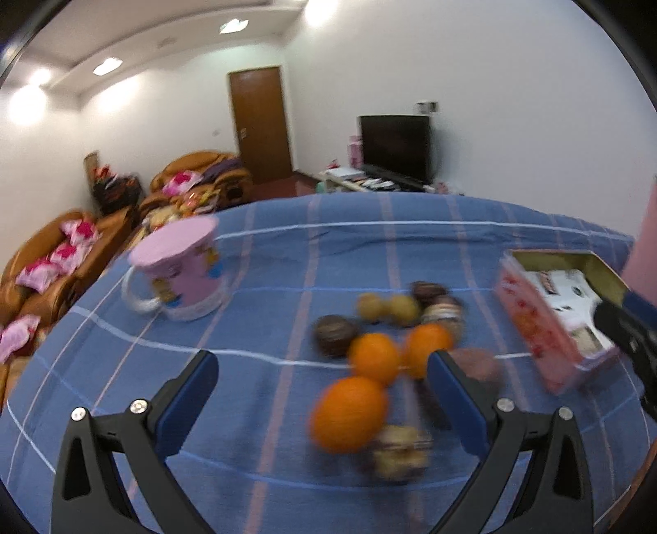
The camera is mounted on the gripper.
[request] What distance is there between the dark round fruit seen at 335,333 and the pink mug seen at 181,271?
[reply] 6.0 inches
[request] Hey, which is nearer the camera, the dark round fruit seen at 335,333 or the big purple-brown fruit seen at 478,366?
[reply] the big purple-brown fruit
[request] I want the one farther from the camera, the pink mug seen at 181,271 or point 263,121.
[reply] point 263,121
